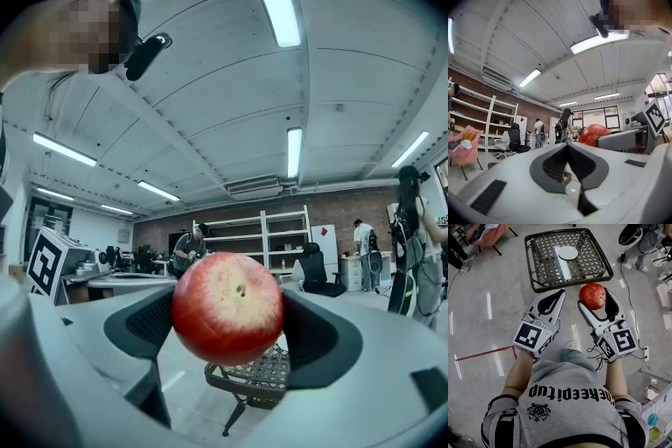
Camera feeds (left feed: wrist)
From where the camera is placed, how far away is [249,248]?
119.38 inches

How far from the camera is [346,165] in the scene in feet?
6.561

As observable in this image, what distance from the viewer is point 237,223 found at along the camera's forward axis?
3.216 meters

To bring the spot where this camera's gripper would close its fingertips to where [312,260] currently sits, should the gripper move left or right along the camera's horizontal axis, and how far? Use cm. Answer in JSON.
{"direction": "right", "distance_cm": 135.8}

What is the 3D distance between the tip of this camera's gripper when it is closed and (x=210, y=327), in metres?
0.046

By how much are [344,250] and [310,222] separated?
1000 mm

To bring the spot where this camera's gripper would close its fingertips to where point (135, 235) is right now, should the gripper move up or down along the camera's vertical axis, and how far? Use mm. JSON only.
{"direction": "down", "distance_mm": 459}

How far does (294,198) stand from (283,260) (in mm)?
1565

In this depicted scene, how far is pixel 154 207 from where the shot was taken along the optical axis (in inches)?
164.19

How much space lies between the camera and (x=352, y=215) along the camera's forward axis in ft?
7.492

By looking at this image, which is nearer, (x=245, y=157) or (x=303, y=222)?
(x=245, y=157)

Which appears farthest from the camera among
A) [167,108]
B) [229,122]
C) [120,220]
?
[120,220]

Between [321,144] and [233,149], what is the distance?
4.829 ft

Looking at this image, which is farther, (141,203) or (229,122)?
(141,203)

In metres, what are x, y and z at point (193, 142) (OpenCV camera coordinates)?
(-0.468, -1.245, 1.805)

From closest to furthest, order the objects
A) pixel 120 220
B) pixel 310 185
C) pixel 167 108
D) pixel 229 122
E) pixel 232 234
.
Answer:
pixel 167 108
pixel 229 122
pixel 310 185
pixel 232 234
pixel 120 220

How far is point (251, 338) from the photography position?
6.0 cm

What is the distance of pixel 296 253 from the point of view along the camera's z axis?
2.544 metres

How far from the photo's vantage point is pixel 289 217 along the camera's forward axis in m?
2.755

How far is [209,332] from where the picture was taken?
6.1cm

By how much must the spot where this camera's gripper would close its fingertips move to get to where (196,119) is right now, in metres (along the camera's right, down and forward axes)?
(-0.363, -1.393, 1.314)

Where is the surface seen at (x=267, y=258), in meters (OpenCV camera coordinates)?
(0.848, 0.682, 2.468)

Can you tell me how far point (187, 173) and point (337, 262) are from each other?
134.42 inches

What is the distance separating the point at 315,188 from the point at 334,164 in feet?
2.229

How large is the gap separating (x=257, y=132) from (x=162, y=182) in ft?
7.510

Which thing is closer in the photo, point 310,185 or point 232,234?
point 310,185

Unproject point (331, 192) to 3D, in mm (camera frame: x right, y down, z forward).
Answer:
(2584, -778, 2595)
